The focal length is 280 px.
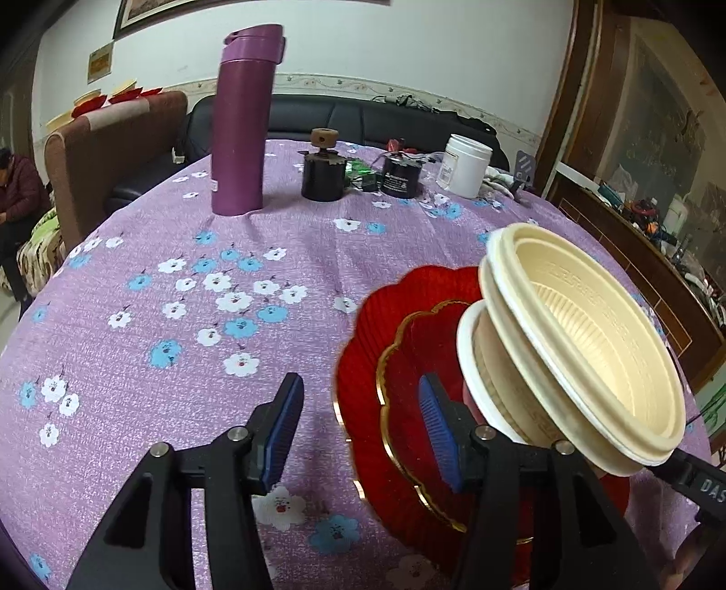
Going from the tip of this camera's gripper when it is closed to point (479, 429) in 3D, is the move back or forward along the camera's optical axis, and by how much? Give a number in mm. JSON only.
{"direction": "back", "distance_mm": 56}

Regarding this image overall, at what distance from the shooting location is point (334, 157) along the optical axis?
327mm

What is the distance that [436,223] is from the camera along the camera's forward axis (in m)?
0.344

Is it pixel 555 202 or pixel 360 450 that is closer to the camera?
pixel 360 450

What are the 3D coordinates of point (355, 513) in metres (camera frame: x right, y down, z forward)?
(-0.003, 0.101, 0.108)

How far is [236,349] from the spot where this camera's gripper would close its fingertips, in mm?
88

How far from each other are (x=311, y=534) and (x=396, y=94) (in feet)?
5.912

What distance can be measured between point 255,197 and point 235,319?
6.73 inches

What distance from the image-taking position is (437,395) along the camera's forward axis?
9.6 centimetres

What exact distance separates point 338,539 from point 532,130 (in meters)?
2.160

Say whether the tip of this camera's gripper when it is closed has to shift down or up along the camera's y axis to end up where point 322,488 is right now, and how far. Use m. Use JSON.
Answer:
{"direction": "down", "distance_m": 0.055}

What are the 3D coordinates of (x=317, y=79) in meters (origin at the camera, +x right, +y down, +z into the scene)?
(-0.251, -1.301, 1.197)

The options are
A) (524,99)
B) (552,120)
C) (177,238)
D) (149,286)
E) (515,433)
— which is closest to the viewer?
(515,433)

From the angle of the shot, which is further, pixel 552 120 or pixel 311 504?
pixel 552 120

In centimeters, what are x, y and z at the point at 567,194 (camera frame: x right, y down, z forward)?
(106.6, -57.6, 106.2)

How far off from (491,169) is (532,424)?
626 millimetres

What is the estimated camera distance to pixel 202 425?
12.3 cm

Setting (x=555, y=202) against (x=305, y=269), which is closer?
(x=305, y=269)

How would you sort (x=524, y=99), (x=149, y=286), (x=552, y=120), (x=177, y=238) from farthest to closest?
1. (x=524, y=99)
2. (x=552, y=120)
3. (x=177, y=238)
4. (x=149, y=286)

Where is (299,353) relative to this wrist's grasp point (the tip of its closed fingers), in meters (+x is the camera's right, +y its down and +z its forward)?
(-0.039, -0.004, 0.042)

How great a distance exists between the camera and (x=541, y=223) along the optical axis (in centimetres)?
46.8

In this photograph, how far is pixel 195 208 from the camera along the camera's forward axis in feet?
0.913

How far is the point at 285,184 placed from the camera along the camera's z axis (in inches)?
14.42

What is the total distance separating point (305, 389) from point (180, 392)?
0.077m

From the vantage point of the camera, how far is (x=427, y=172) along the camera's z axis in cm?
51.9

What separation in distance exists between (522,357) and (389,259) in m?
0.196

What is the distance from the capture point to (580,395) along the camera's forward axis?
0.203ft
